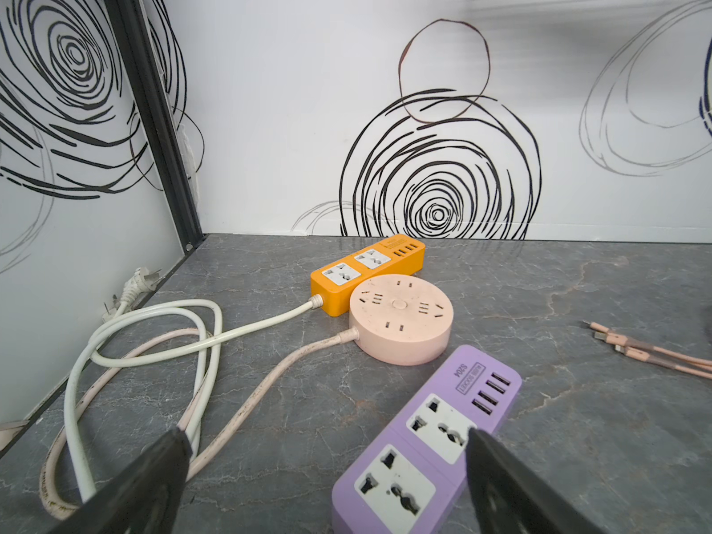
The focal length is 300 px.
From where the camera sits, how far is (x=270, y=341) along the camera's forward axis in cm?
29.4

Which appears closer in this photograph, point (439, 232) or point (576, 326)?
point (576, 326)

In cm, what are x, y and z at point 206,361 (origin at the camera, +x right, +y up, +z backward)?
(-14.2, -8.4, -26.8)

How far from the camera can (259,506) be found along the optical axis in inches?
7.10

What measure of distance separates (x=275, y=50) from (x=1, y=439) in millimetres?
502

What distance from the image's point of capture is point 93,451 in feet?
0.653

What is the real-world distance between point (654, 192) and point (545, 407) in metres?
0.434

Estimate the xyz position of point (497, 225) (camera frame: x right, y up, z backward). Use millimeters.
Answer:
(233, 64, -526)

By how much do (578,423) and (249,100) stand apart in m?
0.528

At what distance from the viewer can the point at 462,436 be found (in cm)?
19.8

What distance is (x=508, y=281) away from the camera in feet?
1.287

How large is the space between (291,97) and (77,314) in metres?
0.392

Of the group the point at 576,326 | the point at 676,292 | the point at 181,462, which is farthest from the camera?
the point at 676,292

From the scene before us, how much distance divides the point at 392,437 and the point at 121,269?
1.324 ft

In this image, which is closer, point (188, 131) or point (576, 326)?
point (576, 326)

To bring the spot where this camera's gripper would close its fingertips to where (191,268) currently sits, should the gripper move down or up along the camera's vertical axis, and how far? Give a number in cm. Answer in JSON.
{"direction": "up", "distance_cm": 5.0}

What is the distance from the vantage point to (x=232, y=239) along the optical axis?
47.4cm

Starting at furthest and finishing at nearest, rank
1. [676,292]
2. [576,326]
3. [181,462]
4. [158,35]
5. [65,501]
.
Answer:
1. [158,35]
2. [676,292]
3. [576,326]
4. [65,501]
5. [181,462]

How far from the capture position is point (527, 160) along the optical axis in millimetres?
482

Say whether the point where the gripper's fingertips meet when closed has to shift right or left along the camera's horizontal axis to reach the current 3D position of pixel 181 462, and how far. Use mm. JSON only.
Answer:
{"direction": "left", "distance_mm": 42}

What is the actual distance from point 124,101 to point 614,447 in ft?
2.036

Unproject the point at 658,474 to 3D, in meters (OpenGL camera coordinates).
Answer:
(0.196, -0.127, -0.214)

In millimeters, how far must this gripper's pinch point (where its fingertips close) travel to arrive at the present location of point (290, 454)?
140

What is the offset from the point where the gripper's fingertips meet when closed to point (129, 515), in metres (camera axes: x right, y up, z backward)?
(-0.041, 0.000, 0.031)

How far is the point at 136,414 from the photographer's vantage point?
224 millimetres

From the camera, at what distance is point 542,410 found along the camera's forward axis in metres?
0.249
